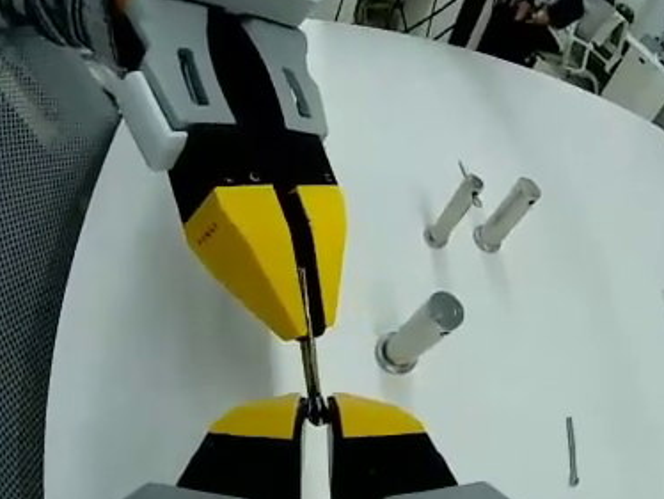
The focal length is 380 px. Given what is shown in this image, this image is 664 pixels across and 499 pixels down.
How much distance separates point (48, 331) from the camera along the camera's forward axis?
0.196 metres

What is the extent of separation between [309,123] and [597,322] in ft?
0.975

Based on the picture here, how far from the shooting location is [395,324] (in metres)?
0.228

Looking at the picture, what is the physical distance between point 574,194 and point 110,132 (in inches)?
18.86

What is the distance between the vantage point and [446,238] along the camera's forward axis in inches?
10.40

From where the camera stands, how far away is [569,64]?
181.6 cm

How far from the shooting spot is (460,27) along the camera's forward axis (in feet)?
2.197

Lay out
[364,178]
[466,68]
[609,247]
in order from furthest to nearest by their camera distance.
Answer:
1. [466,68]
2. [609,247]
3. [364,178]

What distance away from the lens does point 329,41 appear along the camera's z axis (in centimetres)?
42.0

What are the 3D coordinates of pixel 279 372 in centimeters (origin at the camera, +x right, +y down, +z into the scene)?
(-2.7, 6.7, 19.6)

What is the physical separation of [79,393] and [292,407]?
139 mm

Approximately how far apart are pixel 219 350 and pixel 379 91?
12.05 inches

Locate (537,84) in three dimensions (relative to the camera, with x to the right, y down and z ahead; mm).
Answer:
(349, -266, 516)

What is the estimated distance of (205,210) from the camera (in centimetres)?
9.8

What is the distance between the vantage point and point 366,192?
0.930 feet

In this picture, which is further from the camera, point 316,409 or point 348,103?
point 348,103

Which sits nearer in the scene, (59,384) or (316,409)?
(316,409)
